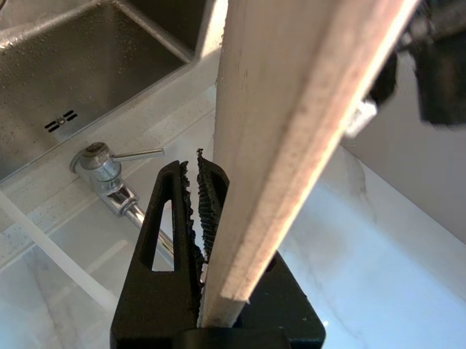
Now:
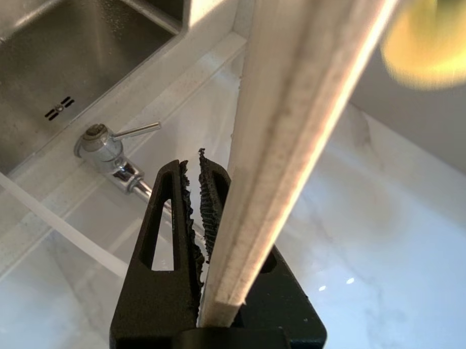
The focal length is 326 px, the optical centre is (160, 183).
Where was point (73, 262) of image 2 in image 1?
[53, 282]
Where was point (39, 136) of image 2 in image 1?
[36, 147]
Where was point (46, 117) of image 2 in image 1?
[46, 128]
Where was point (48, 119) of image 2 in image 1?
[48, 130]
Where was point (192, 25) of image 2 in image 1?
[204, 55]
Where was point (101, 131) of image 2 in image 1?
[100, 148]
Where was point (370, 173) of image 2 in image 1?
[363, 223]
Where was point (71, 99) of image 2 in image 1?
[74, 113]
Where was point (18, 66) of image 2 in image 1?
[24, 73]
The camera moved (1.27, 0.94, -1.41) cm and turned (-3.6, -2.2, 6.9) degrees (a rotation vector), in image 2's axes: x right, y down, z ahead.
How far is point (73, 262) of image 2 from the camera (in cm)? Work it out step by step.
Match in image 1: (53, 282)
Lens distortion: small
Corrected for the turn = (53, 282) rotated by (3.6, 2.2, -6.9) degrees = (79, 270)
Shift in y = 270 − 262 = 8 px, too small to triangulate
Estimated depth ≈ 50.5 cm
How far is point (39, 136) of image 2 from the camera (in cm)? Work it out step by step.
Match in image 1: (36, 147)
Lens distortion: small
Corrected for the turn = (36, 147) rotated by (3.6, 2.2, -6.9) degrees = (45, 141)
Shift in x = 45 − 39 = 6 px, too small to triangulate
Estimated depth ≈ 49.2 cm
